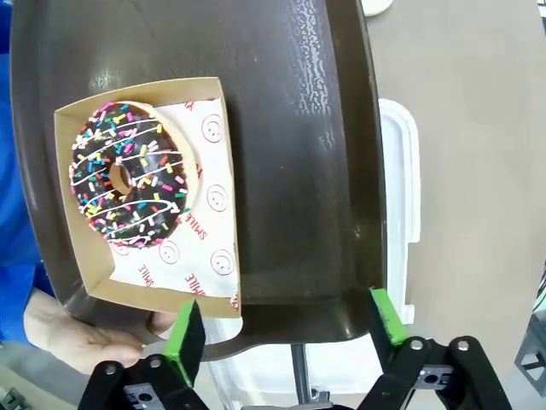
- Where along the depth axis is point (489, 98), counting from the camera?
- Its depth is about 319 millimetres.
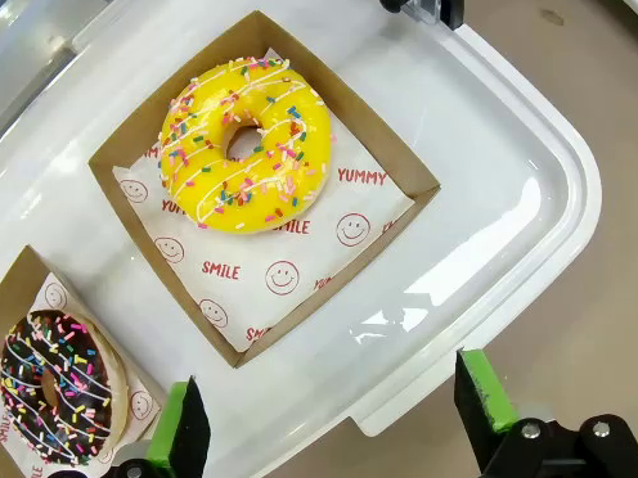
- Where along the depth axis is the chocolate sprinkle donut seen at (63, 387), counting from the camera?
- Its depth is about 212 millimetres.
